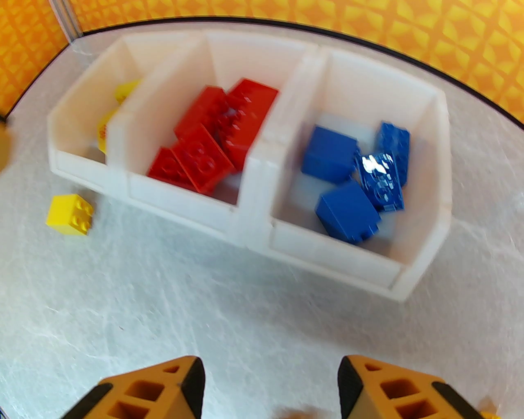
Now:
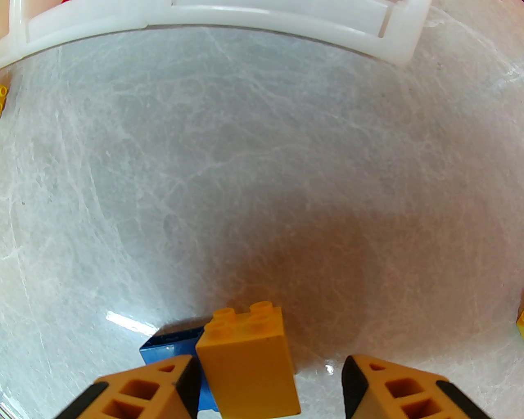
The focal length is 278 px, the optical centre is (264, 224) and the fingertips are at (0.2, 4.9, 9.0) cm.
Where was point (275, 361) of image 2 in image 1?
out of view
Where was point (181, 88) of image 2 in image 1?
[263, 295]
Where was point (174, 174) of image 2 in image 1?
[255, 350]
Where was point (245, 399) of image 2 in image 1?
out of view
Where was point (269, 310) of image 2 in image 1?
out of view
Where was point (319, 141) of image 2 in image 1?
[342, 342]
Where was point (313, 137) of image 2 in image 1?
[339, 339]
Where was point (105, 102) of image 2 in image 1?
[205, 285]
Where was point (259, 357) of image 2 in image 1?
out of view
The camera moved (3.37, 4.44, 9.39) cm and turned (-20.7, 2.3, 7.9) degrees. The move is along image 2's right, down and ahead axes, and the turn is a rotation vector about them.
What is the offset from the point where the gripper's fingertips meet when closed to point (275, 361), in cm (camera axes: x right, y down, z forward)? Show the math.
Match in image 1: out of view, so can't triangulate
Depth by eye ≈ 8.5 cm
Right of the camera ≈ 0.4 cm
Down from the camera ≈ 4.6 cm
Offset = (right, down, depth) − fingertips = (0.4, 4.6, 8.5) − (0.2, 4.9, 9.0) = (0.2, -0.3, -0.5) cm
Would the fingertips close on that exact spot? yes
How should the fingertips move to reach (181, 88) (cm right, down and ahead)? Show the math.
Match in image 1: (263, 295)
Lens distortion: too large to triangulate
Depth by eye ≈ 11.8 cm
Right of the camera ≈ -4.0 cm
Down from the camera ≈ -6.7 cm
Offset = (right, down, depth) − fingertips = (-4.0, -6.7, 11.8) − (0.2, 4.9, 9.0) = (-4.2, -11.6, 2.8) cm
Would the fingertips close on that exact spot? no
